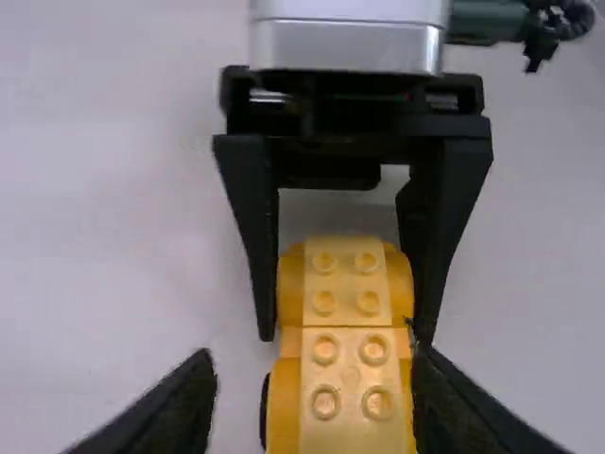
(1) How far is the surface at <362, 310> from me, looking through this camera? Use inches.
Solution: 5.2 in
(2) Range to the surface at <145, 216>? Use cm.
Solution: 21.1 cm
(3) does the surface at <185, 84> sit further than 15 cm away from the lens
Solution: yes
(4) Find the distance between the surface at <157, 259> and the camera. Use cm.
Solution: 19.4 cm
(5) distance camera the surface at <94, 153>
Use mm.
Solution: 241 mm
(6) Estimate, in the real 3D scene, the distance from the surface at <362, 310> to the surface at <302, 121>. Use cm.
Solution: 7.3 cm
